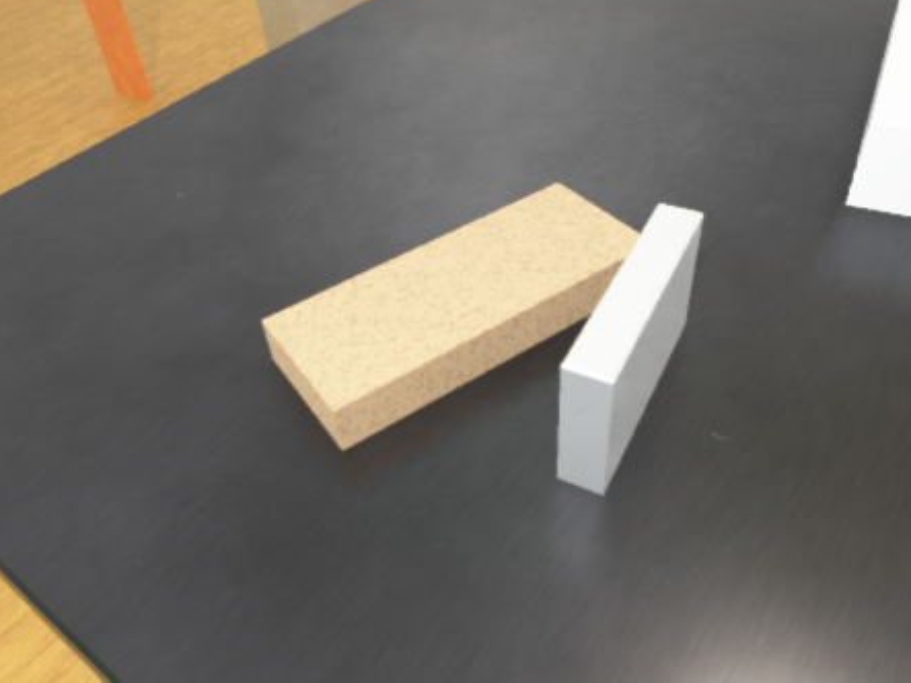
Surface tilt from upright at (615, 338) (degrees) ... 90°
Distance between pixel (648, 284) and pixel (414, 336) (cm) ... 8.7 cm
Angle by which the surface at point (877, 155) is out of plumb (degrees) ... 0°
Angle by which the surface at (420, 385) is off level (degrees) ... 90°
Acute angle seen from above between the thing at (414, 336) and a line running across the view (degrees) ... 35°
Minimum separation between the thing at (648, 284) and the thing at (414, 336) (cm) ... 1.4 cm
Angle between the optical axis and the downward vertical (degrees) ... 46°
